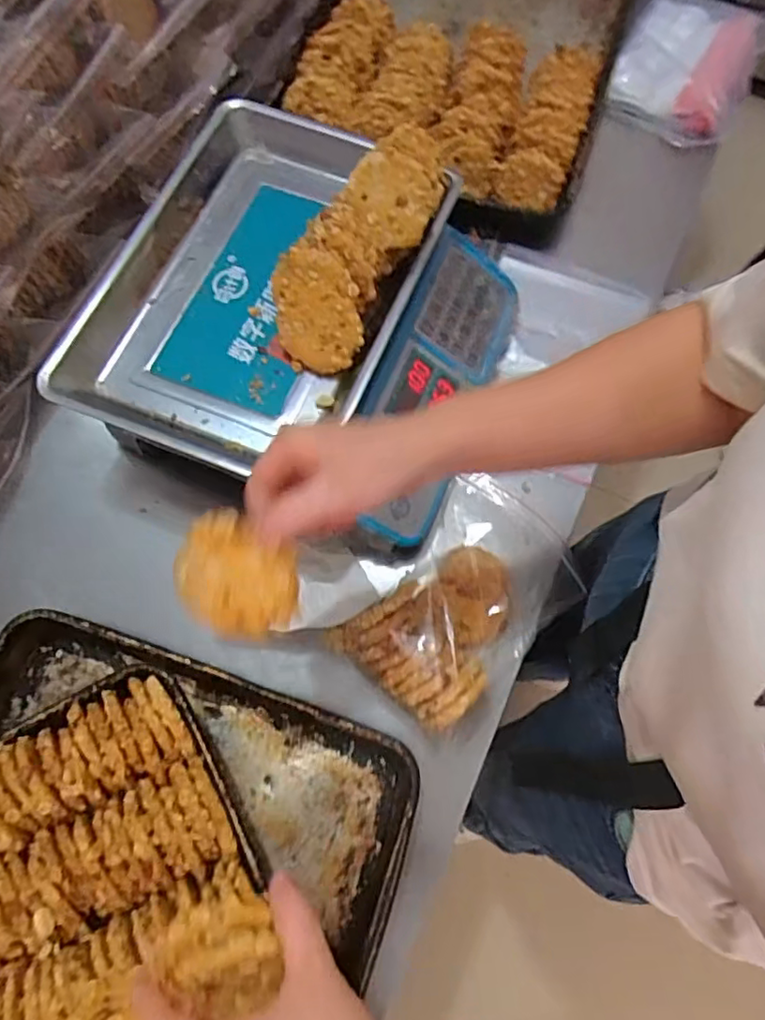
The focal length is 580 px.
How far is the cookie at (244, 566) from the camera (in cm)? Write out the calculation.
Endpoints: (232, 509), (232, 637)
Physical size ≈ 7.9 cm
Size in pixels = 637 - 509 = 128 px
Depth = focal length * physical size / size in pixels = 580 * 7.9 / 128 = 35.8 cm
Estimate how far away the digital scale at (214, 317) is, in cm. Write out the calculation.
Endpoints: (342, 131), (135, 448)
Physical size ≈ 38.1 cm
Size in pixels = sqrt((342 - 135)^2 + (448 - 131)^2) = 379 px
Depth = focal length * physical size / size in pixels = 580 * 38.1 / 379 = 58.3 cm
